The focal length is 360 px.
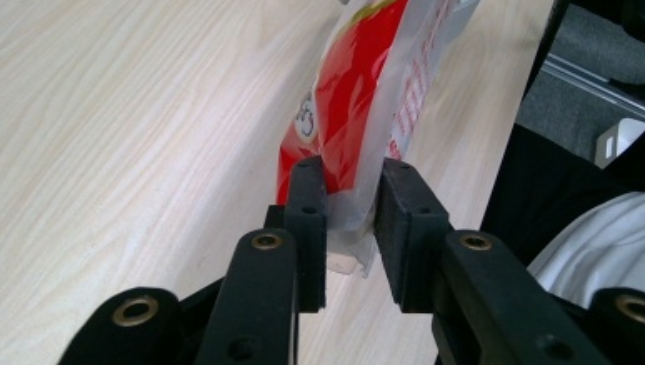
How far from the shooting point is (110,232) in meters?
0.261

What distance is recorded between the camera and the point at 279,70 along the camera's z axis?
1.087 feet

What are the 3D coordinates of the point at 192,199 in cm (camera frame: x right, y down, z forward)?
(-10.0, 1.3, 27.7)

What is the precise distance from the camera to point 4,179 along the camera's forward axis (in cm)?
26.8

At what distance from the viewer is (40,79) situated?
0.304 metres

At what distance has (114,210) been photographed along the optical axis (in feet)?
0.876

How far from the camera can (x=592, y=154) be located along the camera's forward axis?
42.31 inches

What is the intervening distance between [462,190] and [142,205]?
10.05 inches

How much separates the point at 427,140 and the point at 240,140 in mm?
161

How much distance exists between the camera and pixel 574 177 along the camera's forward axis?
0.403 meters

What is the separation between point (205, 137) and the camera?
0.298m

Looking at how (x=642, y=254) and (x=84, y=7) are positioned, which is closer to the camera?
(x=642, y=254)

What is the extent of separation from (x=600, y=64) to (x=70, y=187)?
60.66 inches

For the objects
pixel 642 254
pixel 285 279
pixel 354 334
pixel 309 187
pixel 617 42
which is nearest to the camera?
pixel 285 279

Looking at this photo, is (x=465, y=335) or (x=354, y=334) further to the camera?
(x=354, y=334)

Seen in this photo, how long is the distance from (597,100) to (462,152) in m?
1.170

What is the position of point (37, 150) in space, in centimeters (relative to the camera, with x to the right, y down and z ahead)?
(-22.1, -2.5, 27.9)

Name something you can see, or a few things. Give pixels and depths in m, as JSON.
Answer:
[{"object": "pouch", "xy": [365, 120], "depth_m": 0.096}]
